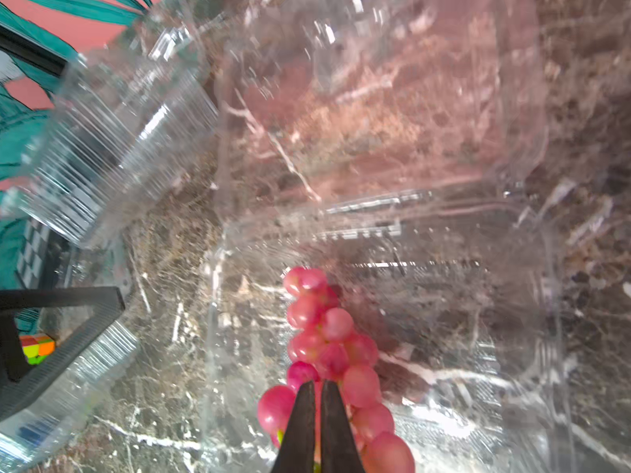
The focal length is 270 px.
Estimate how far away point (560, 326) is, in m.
0.125
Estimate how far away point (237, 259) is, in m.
0.238
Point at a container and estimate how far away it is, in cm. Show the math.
Position in the image: (382, 102)
Edge pixels: (224, 236), (551, 236)
Span in pixels = 551 - 224 = 327 px
Physical span: about 23.2 cm
Distance = focal length * physical span / span in pixels = 270 * 23.2 / 327 = 19.2 cm
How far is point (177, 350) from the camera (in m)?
0.269
